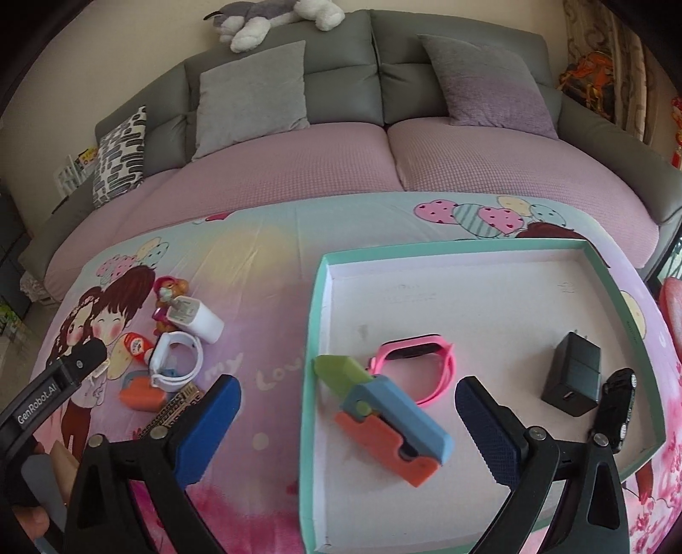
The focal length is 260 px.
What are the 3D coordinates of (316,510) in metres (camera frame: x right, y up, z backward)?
(-0.018, -0.131, -0.125)

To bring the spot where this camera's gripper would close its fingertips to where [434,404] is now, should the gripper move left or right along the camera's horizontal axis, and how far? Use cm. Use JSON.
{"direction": "right", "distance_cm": 6.0}

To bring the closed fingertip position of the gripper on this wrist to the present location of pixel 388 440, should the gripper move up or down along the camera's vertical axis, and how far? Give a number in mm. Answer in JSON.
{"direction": "down", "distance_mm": 41}

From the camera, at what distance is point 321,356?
169 mm

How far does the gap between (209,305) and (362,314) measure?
0.164 m

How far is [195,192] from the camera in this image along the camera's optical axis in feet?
1.589

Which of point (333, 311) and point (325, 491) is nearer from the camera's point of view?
point (325, 491)

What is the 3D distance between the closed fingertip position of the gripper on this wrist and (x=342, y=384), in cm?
2.9

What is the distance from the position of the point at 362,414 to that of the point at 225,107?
0.899 m

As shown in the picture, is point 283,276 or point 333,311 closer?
point 333,311

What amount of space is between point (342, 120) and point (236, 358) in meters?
0.828

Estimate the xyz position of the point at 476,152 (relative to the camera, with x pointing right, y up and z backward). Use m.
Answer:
(0.263, 0.298, -0.418)

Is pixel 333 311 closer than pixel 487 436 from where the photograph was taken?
No

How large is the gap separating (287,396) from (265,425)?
0.029 m

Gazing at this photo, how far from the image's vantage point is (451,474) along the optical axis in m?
0.131

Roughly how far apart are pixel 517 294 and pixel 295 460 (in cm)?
22.9

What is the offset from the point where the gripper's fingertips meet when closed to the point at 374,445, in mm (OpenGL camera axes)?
(16, -48, -7)

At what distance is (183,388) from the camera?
182mm

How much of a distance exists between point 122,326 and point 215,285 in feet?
0.518

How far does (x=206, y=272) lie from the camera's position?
28.8 cm

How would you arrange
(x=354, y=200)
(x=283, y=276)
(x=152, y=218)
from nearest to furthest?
(x=283, y=276) → (x=354, y=200) → (x=152, y=218)

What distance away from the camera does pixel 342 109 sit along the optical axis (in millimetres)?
697

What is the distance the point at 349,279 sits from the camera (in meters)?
0.242

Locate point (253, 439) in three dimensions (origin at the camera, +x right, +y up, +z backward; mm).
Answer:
(-68, -103, -167)

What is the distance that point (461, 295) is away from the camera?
21.3 centimetres

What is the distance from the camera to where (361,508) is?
0.128 meters

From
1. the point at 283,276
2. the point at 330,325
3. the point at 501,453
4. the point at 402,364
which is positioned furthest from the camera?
the point at 283,276
